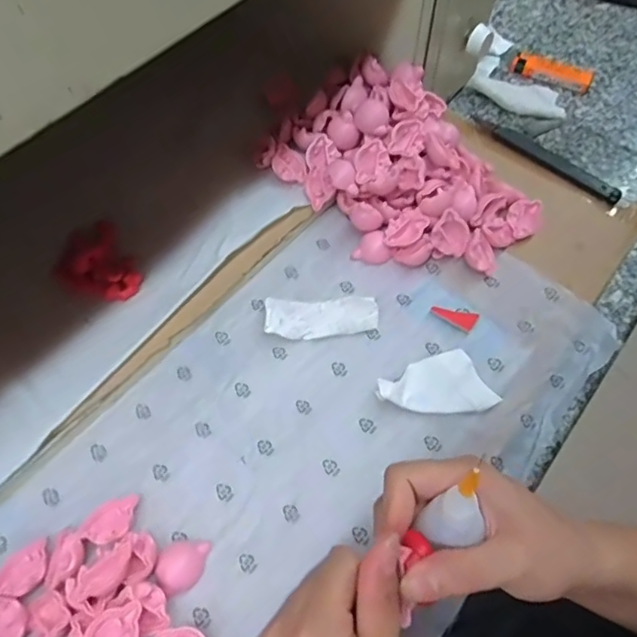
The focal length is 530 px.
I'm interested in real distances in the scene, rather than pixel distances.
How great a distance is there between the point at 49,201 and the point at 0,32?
279 millimetres

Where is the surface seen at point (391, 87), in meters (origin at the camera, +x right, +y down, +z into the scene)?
(0.062, -0.195, 0.453)

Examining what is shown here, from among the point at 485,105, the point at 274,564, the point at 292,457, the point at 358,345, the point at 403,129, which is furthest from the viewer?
the point at 485,105

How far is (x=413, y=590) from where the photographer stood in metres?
0.23

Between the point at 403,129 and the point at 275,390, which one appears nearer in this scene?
the point at 275,390

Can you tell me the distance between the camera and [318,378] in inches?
15.25

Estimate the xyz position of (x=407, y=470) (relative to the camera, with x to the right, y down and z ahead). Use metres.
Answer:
(0.042, 0.072, 0.254)

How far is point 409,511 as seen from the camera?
0.808 feet

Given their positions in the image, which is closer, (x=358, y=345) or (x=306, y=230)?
(x=358, y=345)

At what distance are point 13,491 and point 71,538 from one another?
0.187 feet

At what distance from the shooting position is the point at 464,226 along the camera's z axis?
0.42 metres

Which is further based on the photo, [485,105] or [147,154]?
[485,105]

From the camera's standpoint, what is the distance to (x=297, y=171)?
1.481 ft

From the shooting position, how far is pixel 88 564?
0.32 meters

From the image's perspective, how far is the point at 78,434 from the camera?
1.198ft

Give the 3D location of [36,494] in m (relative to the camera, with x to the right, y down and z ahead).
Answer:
(-0.185, 0.115, 0.350)

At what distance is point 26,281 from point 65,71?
0.26m

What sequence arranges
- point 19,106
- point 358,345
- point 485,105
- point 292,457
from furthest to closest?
point 485,105 → point 358,345 → point 292,457 → point 19,106

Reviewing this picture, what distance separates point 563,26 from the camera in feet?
2.01

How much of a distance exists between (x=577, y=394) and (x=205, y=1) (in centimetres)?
34.5

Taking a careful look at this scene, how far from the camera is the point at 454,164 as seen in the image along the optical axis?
1.399ft

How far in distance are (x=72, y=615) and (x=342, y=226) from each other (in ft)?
1.08

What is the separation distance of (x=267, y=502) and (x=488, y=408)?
16.3 cm
